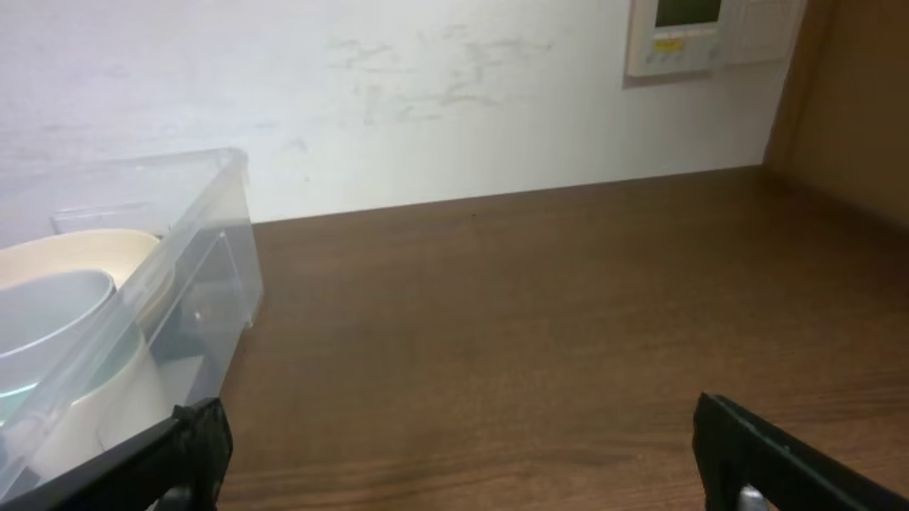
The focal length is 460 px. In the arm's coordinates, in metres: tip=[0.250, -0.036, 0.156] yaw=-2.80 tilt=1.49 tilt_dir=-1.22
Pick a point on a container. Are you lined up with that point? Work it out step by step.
Container: pixel (139, 362)
Spot straight below the gripper: below the image
Error right in the image ≈ -0.152 m
Error up in the image ≈ 0.097 m
Image right, in the arm's axes = (cos(yaw), sin(yaw)) = (cos(-2.80), sin(-2.80)) = (-0.942, -0.335)
Image up, in the arm's axes = (-sin(yaw), cos(yaw)) = (0.335, -0.942)
Move = error right × image right + error up × image up = -0.152 × (-0.942, -0.335) + 0.097 × (0.335, -0.942) = (0.176, -0.040) m
Goal = tip + move = (0.250, -0.036) + (0.176, -0.040) = (0.426, -0.076) m
Distance to move = √(0.176² + (-0.040)²) = 0.180 m
Lined up (within 0.02 m)? 0.180 ≥ 0.02, so no
